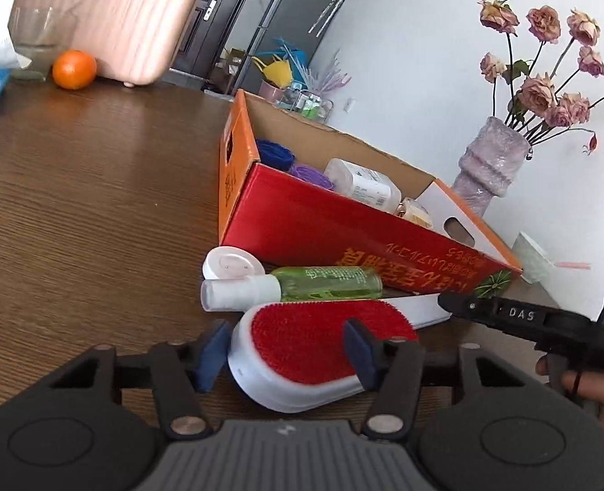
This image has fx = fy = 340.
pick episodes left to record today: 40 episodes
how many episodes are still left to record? 40 episodes
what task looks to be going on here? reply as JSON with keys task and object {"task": "grasping an item on the table", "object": "white brush with red pad"}
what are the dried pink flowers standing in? a wavy, pale vase
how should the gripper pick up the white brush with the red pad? Grip it across its narrow handle or the white rim and avoid pressing on the red pad.
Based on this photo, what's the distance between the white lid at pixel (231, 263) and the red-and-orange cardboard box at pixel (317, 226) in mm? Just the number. 62
